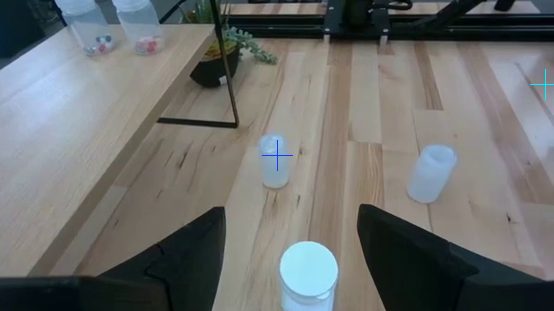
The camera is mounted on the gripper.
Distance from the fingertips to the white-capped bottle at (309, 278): 10.4cm.
